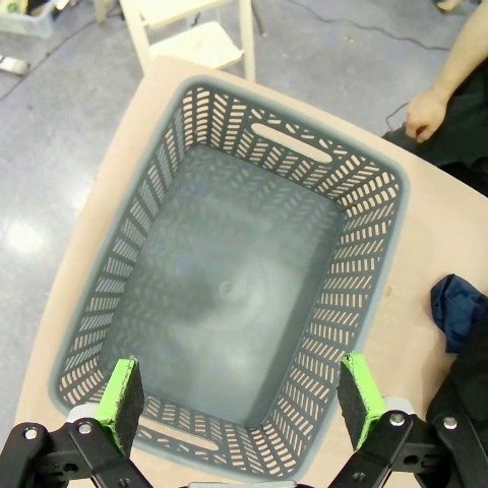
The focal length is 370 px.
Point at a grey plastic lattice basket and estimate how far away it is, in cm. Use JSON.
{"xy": [238, 277], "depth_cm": 40.2}
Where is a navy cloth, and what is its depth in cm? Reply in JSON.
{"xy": [460, 305], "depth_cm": 41.0}
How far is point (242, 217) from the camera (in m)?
0.408
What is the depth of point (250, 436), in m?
0.362
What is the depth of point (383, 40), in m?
1.481
